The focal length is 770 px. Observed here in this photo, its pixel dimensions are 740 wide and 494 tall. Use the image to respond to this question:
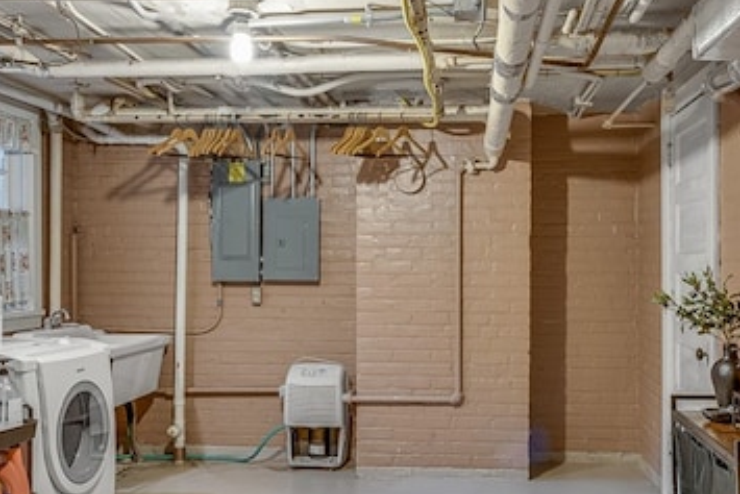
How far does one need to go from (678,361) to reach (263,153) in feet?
10.6

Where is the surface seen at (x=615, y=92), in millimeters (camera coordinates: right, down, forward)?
(1607, -1002, 5055)

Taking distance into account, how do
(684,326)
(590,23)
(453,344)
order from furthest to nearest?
(453,344), (684,326), (590,23)

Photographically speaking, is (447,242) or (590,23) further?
(447,242)

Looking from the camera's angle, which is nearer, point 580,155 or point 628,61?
point 628,61

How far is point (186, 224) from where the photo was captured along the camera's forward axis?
5.90 metres

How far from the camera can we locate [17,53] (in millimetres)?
4295

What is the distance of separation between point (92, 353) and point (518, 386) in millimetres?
2773

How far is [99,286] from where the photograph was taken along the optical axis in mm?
6021

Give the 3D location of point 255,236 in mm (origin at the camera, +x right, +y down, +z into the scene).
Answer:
(-845, -72, 5769)

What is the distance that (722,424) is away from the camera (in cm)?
276

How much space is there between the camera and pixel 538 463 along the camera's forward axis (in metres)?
5.56

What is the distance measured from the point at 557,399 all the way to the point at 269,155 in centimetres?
281

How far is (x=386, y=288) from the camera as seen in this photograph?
5.36 m

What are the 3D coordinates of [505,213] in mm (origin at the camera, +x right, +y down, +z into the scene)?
(931, -225, 5298)

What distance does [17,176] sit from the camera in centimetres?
553

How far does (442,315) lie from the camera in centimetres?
530

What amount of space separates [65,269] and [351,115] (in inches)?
99.6

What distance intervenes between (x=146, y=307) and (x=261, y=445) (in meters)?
1.37

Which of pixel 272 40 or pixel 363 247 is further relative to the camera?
pixel 363 247

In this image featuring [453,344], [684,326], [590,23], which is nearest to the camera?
[590,23]

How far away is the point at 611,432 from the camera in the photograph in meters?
5.62

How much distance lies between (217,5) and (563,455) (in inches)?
156
